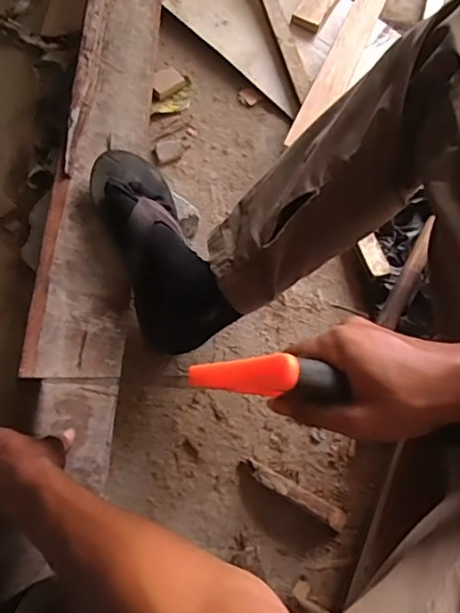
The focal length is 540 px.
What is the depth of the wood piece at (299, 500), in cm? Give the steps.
Endpoints: (242, 460), (345, 525)
True span ≈ 15.0 cm
Span in the image = √((345 - 242)² + (525 - 460)²) = 122 px
Depth = focal length · true span / span in the image = 540 · 15.0 / 122 = 66.4 cm
